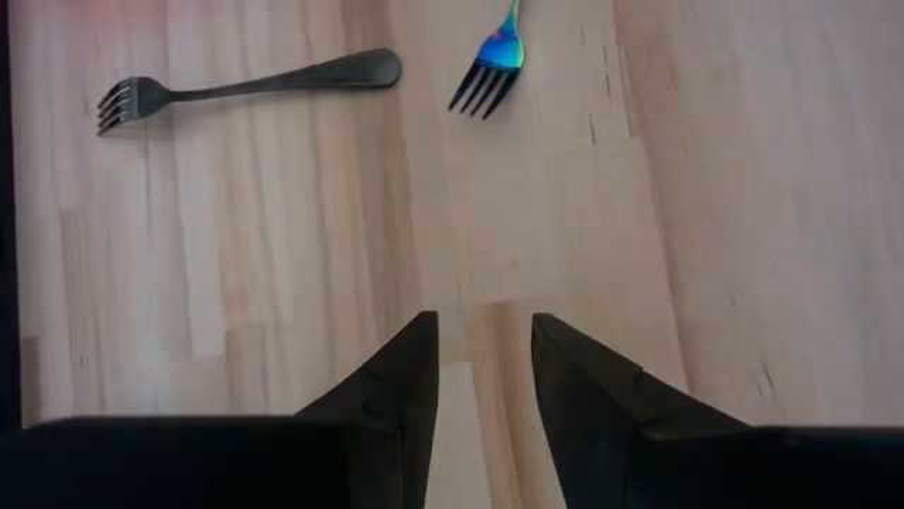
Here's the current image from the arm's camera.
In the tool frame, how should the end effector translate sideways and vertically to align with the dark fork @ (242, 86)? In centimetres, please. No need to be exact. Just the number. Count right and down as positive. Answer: (-13, -6)
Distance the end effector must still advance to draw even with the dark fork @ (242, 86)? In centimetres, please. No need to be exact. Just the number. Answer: 18
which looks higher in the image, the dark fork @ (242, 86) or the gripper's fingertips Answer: the dark fork @ (242, 86)
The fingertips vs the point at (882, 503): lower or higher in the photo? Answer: higher
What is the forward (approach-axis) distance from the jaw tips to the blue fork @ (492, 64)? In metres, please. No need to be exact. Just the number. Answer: 0.15
